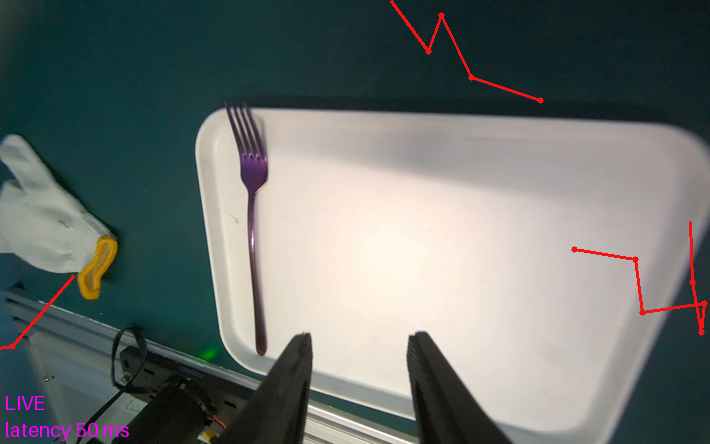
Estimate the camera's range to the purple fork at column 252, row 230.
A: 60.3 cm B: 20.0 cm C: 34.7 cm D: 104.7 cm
B
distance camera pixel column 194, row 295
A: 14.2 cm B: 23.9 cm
B
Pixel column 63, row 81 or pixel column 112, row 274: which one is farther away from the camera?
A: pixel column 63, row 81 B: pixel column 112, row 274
B
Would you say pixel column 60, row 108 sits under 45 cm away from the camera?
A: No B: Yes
B
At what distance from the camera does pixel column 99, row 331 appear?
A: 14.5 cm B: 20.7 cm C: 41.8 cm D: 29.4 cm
D
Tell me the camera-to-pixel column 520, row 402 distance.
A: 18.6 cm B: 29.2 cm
A
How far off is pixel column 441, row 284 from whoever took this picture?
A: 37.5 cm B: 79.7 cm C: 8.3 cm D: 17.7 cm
D
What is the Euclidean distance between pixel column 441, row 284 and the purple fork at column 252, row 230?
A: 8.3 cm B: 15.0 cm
B
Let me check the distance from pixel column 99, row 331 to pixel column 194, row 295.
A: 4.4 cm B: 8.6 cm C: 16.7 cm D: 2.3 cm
C
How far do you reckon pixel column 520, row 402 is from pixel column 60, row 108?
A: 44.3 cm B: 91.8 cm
A
